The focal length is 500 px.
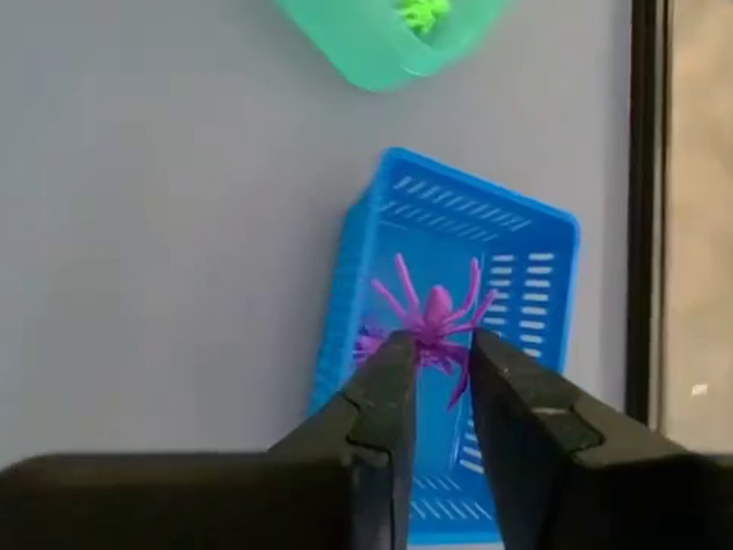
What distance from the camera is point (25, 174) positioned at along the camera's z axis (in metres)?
0.19

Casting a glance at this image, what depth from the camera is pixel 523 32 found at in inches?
12.08

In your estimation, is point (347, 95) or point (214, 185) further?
point (347, 95)

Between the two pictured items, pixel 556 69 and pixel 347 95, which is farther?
pixel 556 69

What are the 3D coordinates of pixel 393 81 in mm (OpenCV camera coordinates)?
(13, -91, 235)

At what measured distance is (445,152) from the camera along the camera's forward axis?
0.909ft

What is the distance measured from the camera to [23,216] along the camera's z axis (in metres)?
0.19

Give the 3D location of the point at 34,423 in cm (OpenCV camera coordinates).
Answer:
(-12.3, 5.5, 19.0)

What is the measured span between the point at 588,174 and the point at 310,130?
0.642ft

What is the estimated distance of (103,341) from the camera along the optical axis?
0.20 metres

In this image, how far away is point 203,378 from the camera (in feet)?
0.71

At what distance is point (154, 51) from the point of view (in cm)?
21.4

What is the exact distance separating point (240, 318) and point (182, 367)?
31 mm

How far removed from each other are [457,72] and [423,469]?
0.22 meters

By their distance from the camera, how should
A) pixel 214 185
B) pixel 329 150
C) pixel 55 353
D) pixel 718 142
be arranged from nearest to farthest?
pixel 55 353 → pixel 214 185 → pixel 329 150 → pixel 718 142

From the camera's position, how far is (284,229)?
0.23 metres

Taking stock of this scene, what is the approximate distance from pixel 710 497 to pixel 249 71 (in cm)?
23.8
